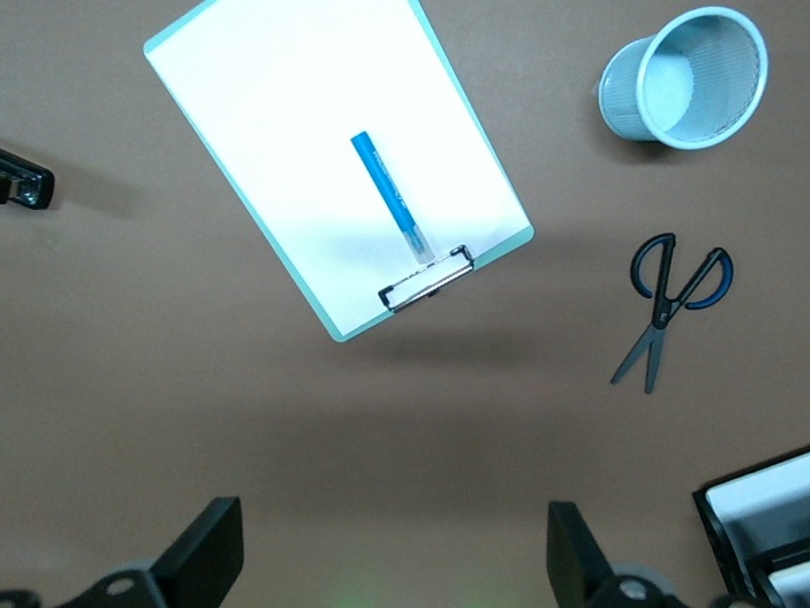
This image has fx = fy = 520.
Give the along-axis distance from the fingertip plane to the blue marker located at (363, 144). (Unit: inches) 12.2 in
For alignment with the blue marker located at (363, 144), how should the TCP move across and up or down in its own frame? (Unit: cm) Left: 4.7 cm, up: 18.2 cm
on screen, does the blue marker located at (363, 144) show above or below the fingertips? Above
